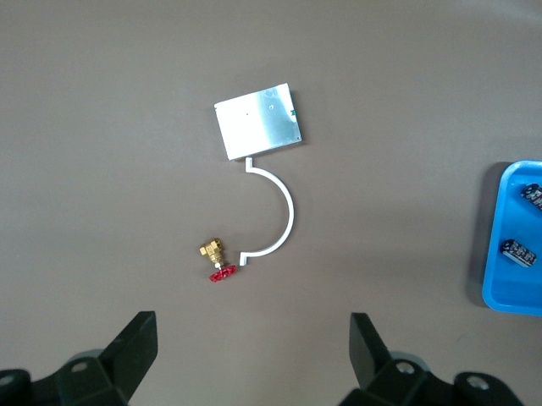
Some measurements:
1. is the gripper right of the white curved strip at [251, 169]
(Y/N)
Y.
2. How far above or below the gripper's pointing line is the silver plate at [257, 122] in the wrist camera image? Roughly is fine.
Up by 7 in.
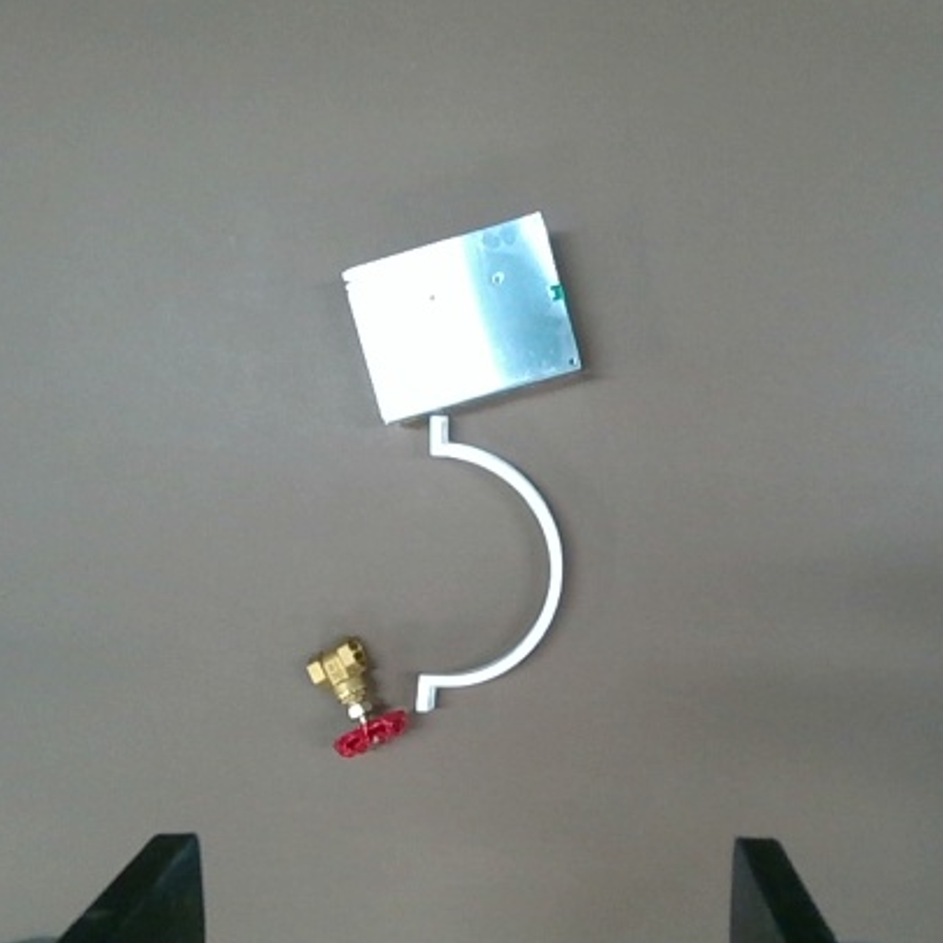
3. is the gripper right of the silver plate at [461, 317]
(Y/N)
Y.
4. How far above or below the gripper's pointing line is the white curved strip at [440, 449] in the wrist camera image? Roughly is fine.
Up by 3 in.
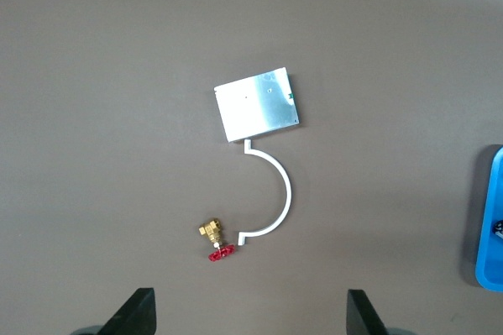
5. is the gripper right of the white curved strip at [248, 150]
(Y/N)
Y.
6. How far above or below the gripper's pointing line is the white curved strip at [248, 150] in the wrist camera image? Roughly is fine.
Up by 3 in.
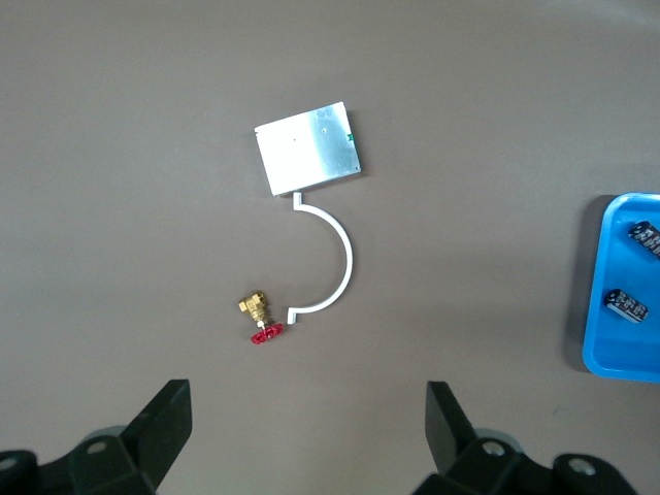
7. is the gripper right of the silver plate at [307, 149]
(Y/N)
Y.
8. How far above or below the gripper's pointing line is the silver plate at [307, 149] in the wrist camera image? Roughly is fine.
Up by 7 in.
